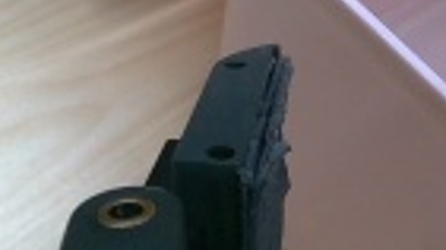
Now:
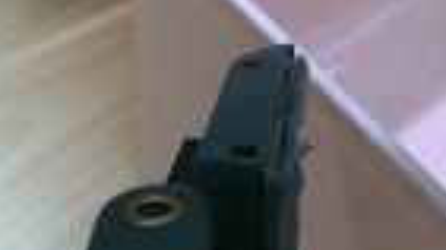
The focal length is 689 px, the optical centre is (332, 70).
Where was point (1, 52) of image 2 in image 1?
[76, 40]
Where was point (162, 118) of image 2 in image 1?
hidden
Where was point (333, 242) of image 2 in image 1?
[409, 211]
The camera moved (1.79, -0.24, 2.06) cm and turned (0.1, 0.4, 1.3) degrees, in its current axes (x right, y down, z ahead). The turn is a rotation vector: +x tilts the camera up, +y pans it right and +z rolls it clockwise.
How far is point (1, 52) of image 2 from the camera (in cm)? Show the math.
In image 1: (76, 40)
Lens distortion: small
Without the rotation = (76, 40) rotated by (-0.1, -0.4, -1.3) degrees = (70, 47)
Parallax in x = 70 − 1 = 69 px
Pixels from centre = 70 − 332 = -262 px
Depth = (focal length × move right − pixels from centre × move ahead) / parallax = (689 × 1.79 − (-262) × 2.06) / 69 = (1233.31 − (-539.72)) / 69 = 1773.03 / 69 = 25.7 cm
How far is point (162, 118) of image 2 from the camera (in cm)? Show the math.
In image 1: hidden, so can't triangulate
Depth by eye ≈ 19.0 cm
